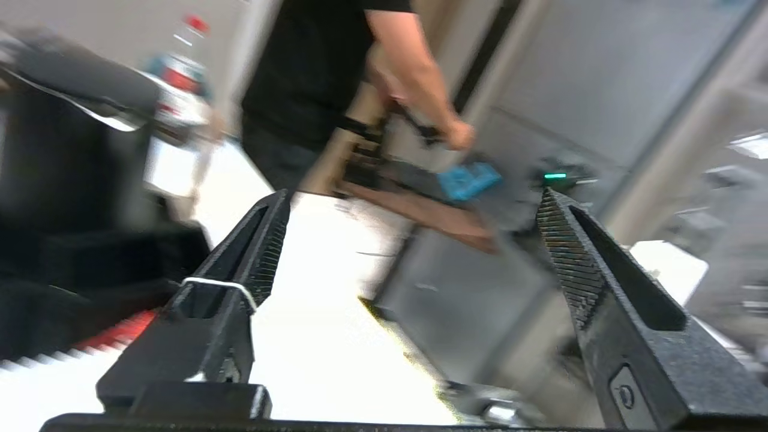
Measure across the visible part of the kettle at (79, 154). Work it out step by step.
Real span ≈ 17.3 cm
Opposite edges: (79, 47), (79, 231)
Apparent span = 231 − 47 = 184 px
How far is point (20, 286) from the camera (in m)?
0.339
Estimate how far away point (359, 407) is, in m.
0.380
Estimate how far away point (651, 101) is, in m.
1.136
